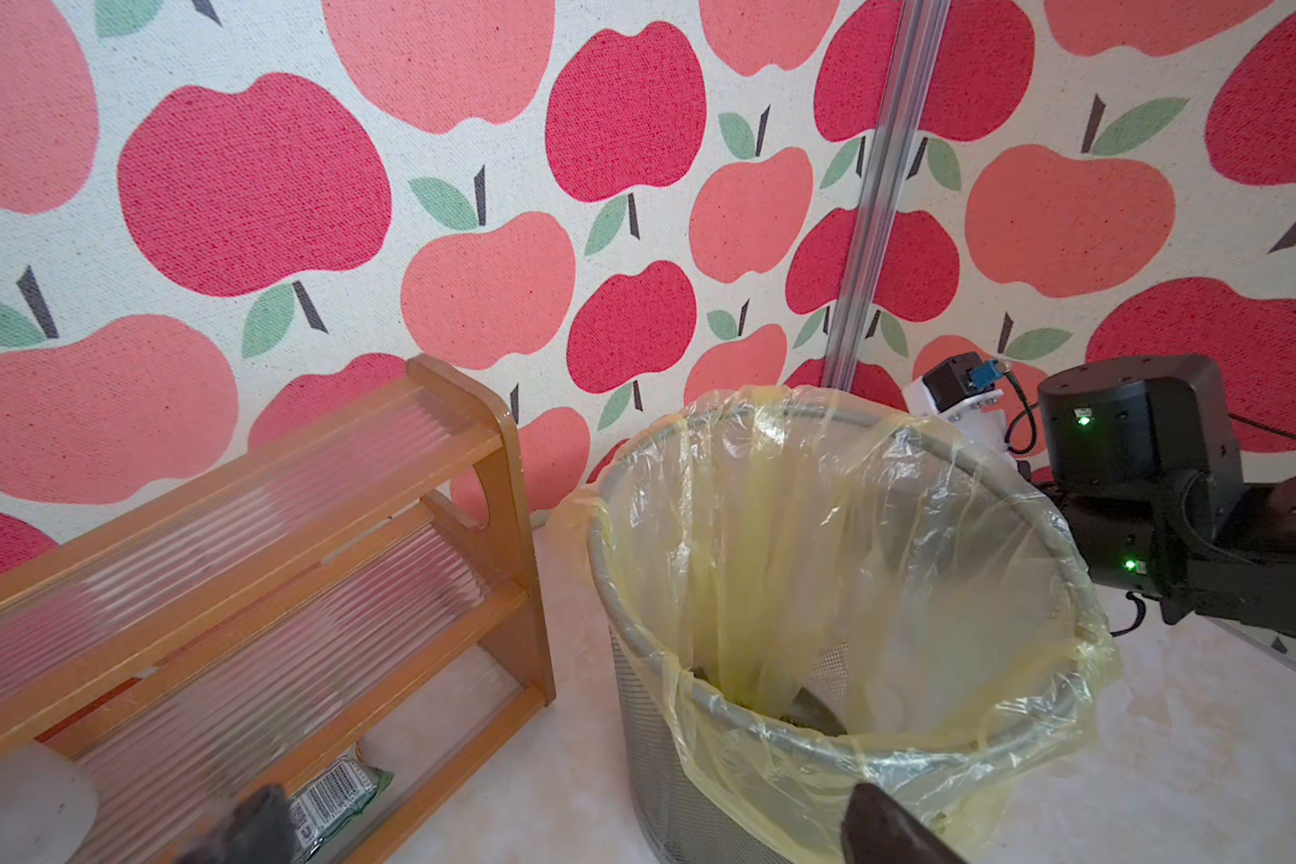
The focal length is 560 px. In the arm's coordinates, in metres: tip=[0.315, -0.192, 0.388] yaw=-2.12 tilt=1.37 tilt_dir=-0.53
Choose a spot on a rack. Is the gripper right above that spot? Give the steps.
Rack: at (517, 558)
Spot straight below the gripper: below the picture
Error right in the picture ~ -0.052 m
Error up in the picture ~ 0.244 m
Picture right, in the arm's axes = (cos(yaw), sin(yaw)) = (cos(-2.12), sin(-2.12)) = (-0.522, -0.853)
Picture up, in the arm's axes = (-sin(yaw), cos(yaw)) = (0.853, -0.522)
Move = error right * picture right + error up * picture up = -0.052 * (-0.522, -0.853) + 0.244 * (0.853, -0.522) = (0.235, -0.083) m
Target = tip + move = (0.315, -0.192) + (0.235, -0.083) = (0.550, -0.275) m
Distance to move = sqrt(0.235**2 + (-0.083)**2) = 0.249 m
Lined up (within 0.02 m)? 0.249 >= 0.02, so no
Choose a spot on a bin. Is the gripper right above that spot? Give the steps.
Bin: at (656, 820)
Spot straight below the gripper: below the picture
Error right in the picture ~ 0.037 m
Error up in the picture ~ 0.134 m
Picture right, in the arm's axes = (cos(yaw), sin(yaw)) = (cos(-2.12), sin(-2.12)) = (-0.522, -0.853)
Picture up, in the arm's axes = (-sin(yaw), cos(yaw)) = (0.853, -0.522)
Move = error right * picture right + error up * picture up = 0.037 * (-0.522, -0.853) + 0.134 * (0.853, -0.522) = (0.095, -0.102) m
Target = tip + move = (0.315, -0.192) + (0.095, -0.102) = (0.410, -0.294) m
Distance to move = sqrt(0.095**2 + (-0.102)**2) = 0.139 m
Lined up (within 0.02 m)? 0.139 >= 0.02, so no
